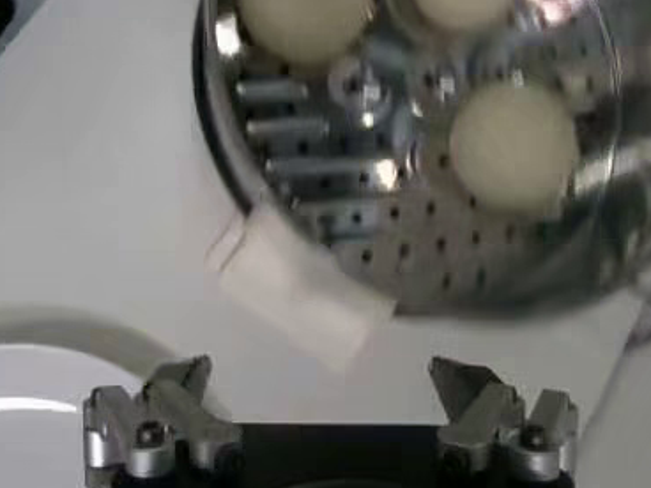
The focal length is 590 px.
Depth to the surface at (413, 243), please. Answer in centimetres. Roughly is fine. The camera sees the surface at (413, 243) at a depth of 36 cm.
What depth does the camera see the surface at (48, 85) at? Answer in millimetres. The estimated depth of the surface at (48, 85) from the camera is 447 mm.
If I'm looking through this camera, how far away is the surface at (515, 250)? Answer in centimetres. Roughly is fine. From where the picture was taken, the surface at (515, 250) is about 38 cm away.
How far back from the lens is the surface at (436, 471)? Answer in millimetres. In this image, the depth of the surface at (436, 471) is roughly 151 mm.
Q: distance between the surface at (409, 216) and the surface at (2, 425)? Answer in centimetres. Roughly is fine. Between the surface at (409, 216) and the surface at (2, 425), the distance is 33 cm.
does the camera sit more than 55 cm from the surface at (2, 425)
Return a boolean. false
